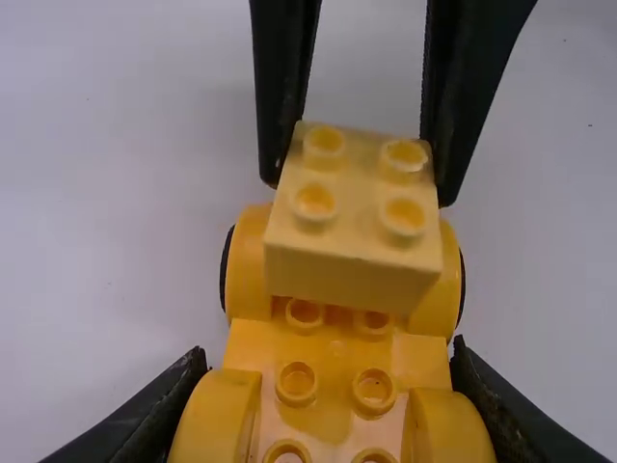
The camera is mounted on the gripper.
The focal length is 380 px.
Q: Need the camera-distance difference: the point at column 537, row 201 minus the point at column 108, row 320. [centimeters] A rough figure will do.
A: 4
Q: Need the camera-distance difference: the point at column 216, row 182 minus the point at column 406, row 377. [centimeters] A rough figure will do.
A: 7
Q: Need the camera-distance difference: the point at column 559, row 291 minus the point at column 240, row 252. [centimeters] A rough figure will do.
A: 4
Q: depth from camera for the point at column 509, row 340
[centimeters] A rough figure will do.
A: 11
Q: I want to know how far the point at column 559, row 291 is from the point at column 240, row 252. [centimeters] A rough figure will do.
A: 10
